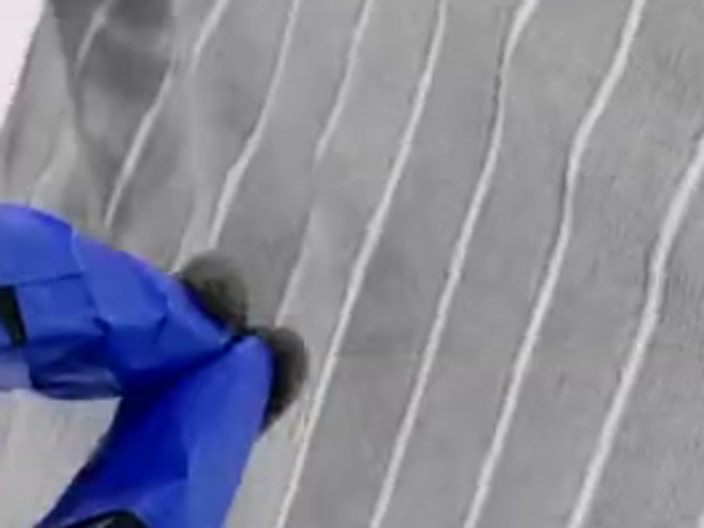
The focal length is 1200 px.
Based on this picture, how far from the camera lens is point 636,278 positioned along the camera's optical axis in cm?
23.5

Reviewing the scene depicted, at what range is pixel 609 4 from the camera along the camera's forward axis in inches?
9.46

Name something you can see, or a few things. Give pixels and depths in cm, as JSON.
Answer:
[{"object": "striped towel", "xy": [561, 340], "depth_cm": 24.8}]

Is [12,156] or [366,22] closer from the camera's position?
[366,22]

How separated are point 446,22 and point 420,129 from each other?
25mm

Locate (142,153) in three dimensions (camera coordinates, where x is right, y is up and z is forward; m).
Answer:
(-0.060, 0.032, 0.346)

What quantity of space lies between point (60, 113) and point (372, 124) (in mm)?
133

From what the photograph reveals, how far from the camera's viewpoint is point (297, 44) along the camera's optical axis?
0.302m

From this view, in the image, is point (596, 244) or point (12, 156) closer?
point (596, 244)

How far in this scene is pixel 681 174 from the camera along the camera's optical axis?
228 millimetres

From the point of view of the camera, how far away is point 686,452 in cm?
22.9

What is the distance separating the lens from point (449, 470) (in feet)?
0.879

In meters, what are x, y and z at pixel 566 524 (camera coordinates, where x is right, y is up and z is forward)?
(0.044, -0.053, 0.248)

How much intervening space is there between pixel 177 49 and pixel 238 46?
0.086ft

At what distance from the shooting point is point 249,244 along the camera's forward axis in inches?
12.37

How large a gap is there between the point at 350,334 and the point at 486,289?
4.2 cm

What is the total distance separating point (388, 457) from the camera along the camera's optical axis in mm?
280
